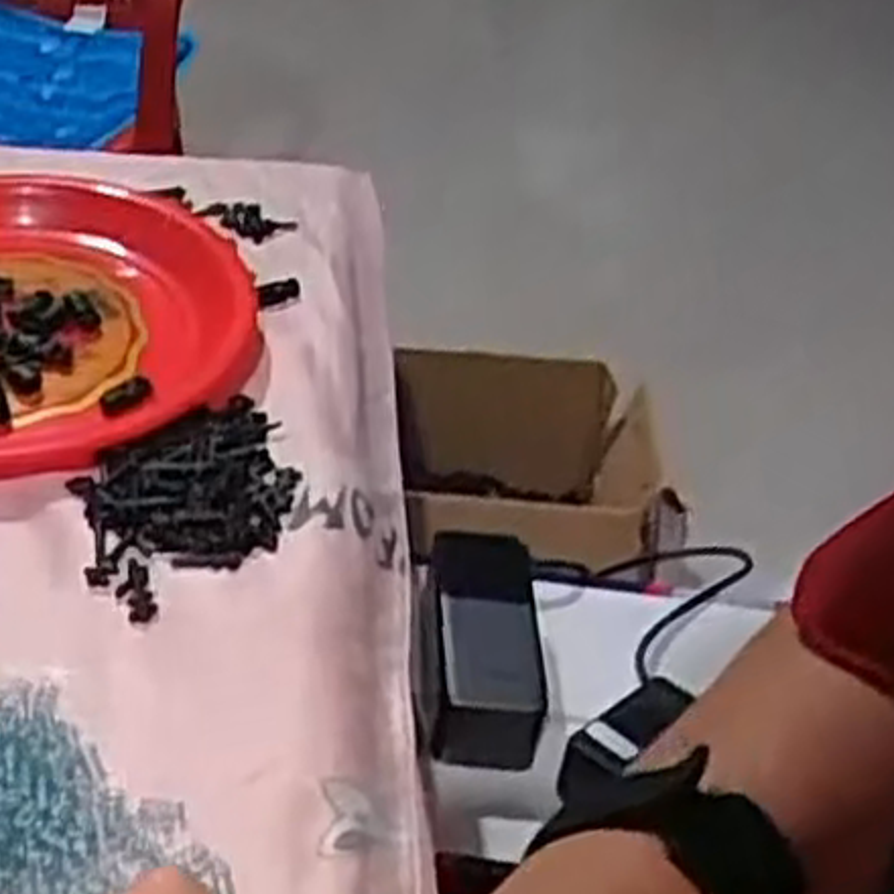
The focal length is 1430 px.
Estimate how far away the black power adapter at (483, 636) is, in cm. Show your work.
Edge pixels: (476, 532), (482, 768)
True span ≈ 12.9 cm
Span in pixels = √((482 - 476)² + (768 - 532)²) = 236 px
Depth = focal length × true span / span in pixels = 1430 × 12.9 / 236 = 78.2 cm
